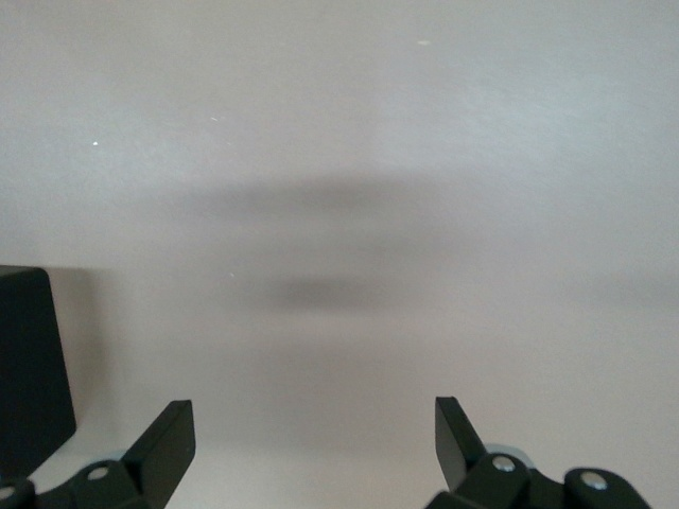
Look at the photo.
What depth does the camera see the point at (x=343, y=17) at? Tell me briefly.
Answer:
Roughly 35.1 cm from the viewpoint.
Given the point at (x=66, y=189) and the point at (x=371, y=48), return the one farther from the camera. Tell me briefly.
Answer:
The point at (x=66, y=189) is the more distant one.
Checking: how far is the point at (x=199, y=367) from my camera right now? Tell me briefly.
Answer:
Depth: 46.5 cm.
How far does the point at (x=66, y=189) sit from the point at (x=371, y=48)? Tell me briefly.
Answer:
35.9 cm or so.
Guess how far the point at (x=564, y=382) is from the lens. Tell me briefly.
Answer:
I'd estimate 38.3 cm.
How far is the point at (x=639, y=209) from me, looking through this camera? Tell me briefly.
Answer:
Approximately 33.8 cm.
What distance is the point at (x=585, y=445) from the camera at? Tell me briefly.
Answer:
About 39.2 cm.
